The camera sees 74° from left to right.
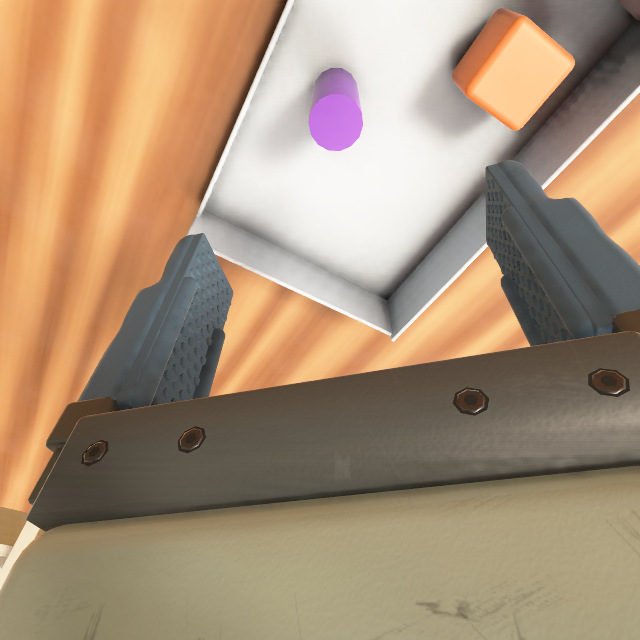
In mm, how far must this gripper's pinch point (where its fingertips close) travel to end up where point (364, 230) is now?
156

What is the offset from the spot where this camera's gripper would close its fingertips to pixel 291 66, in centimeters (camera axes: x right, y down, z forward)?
(-2.4, -11.0, 8.5)

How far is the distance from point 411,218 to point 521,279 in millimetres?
190

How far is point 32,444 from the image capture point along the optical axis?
50.5 centimetres

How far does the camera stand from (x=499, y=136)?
25.7cm

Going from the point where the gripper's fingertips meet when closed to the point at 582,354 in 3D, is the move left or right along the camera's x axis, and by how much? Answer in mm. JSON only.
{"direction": "right", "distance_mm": 29}

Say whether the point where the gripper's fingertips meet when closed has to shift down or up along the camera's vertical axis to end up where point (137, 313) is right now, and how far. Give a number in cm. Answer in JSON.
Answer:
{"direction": "down", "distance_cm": 2.8}

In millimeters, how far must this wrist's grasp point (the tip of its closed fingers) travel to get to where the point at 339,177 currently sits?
141

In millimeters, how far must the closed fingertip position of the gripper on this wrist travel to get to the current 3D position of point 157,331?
72

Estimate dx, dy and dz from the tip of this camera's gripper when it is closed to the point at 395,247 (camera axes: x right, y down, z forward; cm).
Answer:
(4.6, -2.3, 15.9)

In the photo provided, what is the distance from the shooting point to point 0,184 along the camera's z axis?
29.0cm

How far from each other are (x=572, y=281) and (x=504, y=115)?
0.540 feet

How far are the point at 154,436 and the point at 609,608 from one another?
63 millimetres

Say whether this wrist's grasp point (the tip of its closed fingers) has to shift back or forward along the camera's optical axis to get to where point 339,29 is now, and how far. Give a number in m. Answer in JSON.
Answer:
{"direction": "forward", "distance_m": 0.073}

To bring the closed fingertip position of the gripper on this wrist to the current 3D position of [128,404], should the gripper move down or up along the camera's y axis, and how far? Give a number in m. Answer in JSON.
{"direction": "down", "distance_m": 0.048}

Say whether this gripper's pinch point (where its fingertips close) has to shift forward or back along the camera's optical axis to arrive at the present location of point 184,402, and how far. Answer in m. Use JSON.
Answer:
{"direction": "back", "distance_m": 0.075}

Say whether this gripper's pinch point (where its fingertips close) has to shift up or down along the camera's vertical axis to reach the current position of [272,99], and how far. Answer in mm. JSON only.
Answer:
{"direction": "up", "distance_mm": 98}

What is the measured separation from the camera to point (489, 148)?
10.31 inches

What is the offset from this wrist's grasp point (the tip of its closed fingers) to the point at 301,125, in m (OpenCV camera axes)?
(-0.020, -0.087, 0.105)

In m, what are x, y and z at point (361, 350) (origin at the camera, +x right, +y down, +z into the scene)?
(0.038, 0.028, 0.388)
